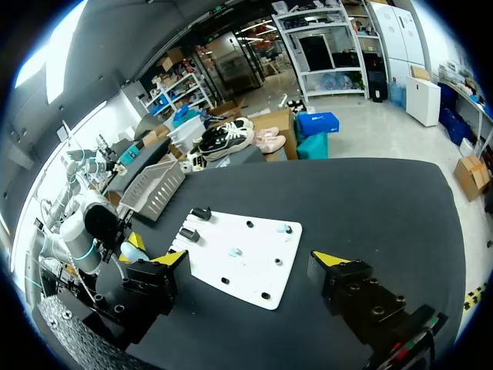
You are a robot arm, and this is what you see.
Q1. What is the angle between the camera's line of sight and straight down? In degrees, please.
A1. 51°

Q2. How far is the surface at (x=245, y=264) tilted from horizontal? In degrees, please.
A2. 0°

